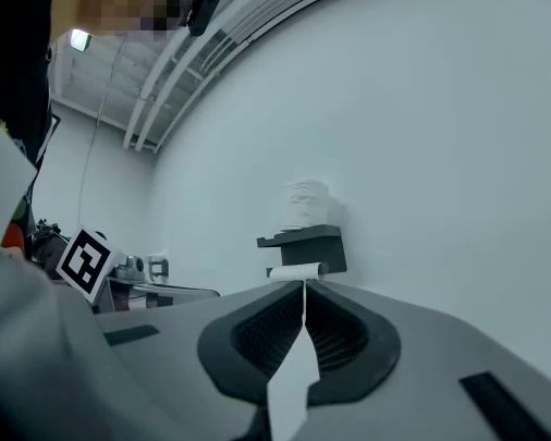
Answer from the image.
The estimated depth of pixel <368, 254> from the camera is 11.8 in.
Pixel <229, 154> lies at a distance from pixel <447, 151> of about 30.3 in.
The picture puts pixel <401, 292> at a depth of 9.8 in.
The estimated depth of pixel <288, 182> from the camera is 18.1 in.
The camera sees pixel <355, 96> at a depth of 13.6 in.
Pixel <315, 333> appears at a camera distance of 3.7 in.
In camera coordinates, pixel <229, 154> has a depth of 27.9 in.
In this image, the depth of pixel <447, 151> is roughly 8.0 in.
